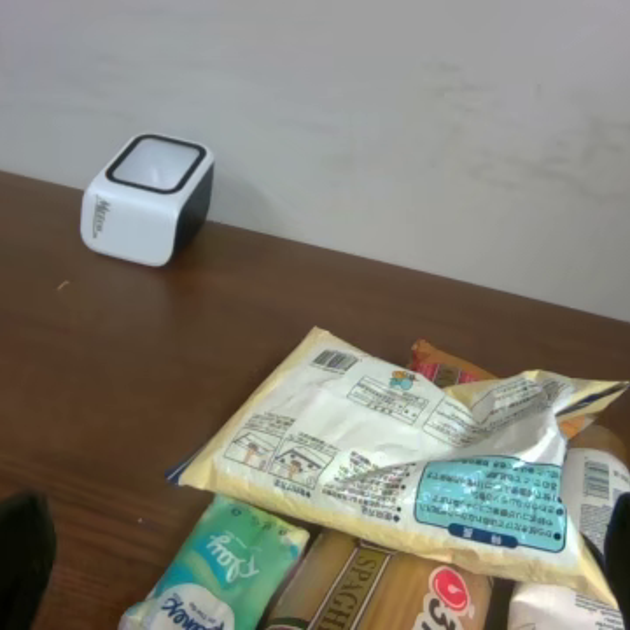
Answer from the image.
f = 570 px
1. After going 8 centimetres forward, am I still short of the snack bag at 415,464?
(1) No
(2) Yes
(2) Yes
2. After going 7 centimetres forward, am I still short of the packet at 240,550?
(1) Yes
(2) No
(1) Yes
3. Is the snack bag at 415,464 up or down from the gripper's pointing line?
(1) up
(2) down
(2) down
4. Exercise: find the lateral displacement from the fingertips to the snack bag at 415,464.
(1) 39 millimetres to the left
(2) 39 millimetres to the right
(2) 39 millimetres to the right
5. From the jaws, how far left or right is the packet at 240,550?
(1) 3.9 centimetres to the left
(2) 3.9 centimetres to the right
(1) 3.9 centimetres to the left
